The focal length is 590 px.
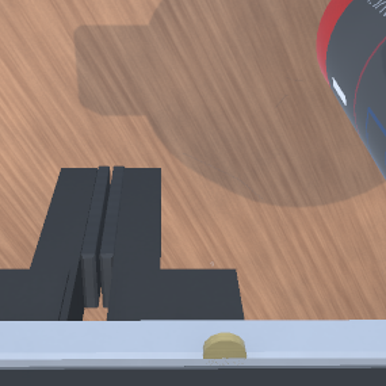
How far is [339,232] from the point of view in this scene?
0.258m

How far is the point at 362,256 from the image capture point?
10.46 inches

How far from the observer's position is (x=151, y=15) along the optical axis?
0.201m

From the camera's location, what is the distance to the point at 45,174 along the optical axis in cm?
23.5
